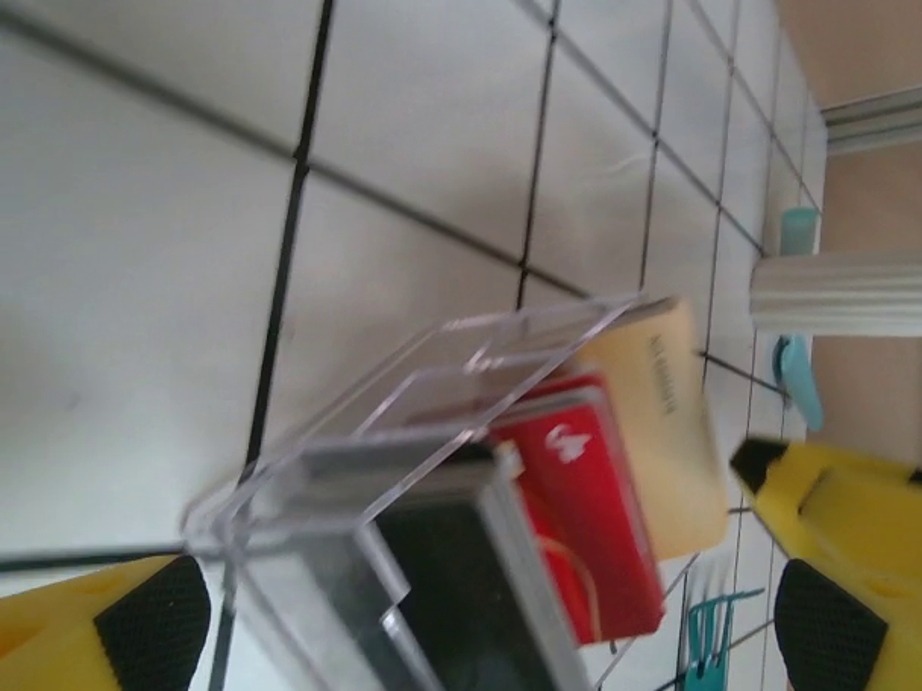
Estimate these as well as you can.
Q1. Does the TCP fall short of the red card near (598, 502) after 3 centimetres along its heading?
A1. yes

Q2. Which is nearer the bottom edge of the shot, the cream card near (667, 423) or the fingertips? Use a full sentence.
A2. The fingertips are closer to the bottom edge than the cream card near (667, 423).

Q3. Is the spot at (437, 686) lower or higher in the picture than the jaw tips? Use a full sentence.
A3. In the picture, the spot at (437, 686) appears lower than the jaw tips.

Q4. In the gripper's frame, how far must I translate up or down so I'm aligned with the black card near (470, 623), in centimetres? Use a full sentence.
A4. The gripper's vertical error to the black card near (470, 623), expressed in its own frame, is 4.5 centimetres down.

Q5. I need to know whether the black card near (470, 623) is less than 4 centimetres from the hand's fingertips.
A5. no

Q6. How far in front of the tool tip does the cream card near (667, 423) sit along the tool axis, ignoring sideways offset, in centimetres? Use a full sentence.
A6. Depth-wise, along the approach, the cream card near (667, 423) lies in front of the fingers by 8.1 centimetres.

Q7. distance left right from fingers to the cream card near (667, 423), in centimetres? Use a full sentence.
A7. To line the gripper up with the cream card near (667, 423), it needs to move 5.2 centimetres to the right.

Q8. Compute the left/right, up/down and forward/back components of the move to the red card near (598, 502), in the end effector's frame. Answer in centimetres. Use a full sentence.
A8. The TCP reaches the red card near (598, 502) after a tool-frame translation of 2.9 centimetres to the right, 3.1 centimetres down and 5.9 centimetres forward.

